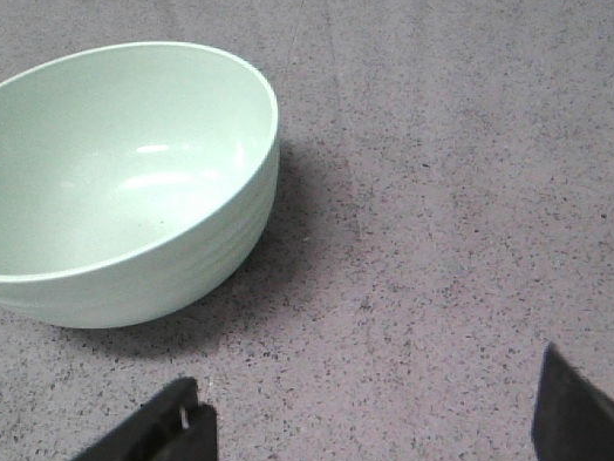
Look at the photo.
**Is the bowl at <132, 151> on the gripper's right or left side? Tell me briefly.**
To center on the bowl at <132, 151>, the arm must translate left.

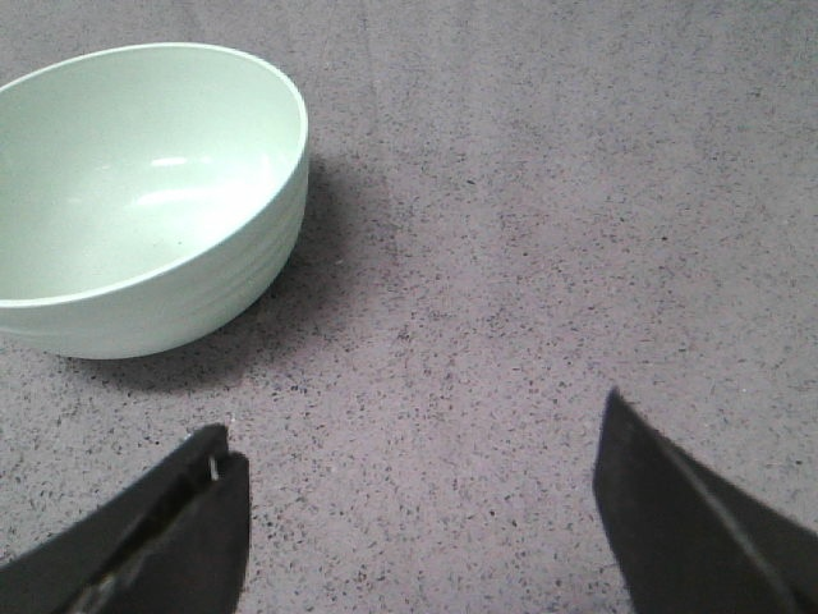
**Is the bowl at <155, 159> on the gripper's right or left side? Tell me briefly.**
To center on the bowl at <155, 159>, the arm must translate left.

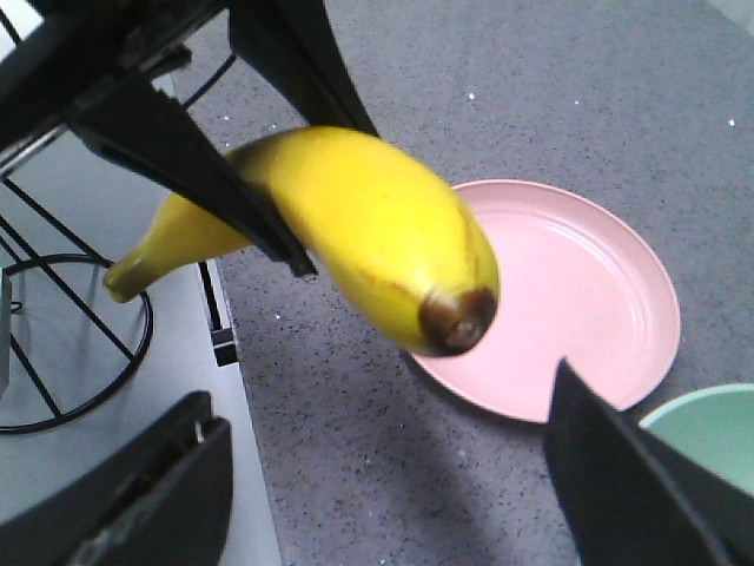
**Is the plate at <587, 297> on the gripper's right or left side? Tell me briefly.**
To center on the plate at <587, 297>, the arm must translate right.

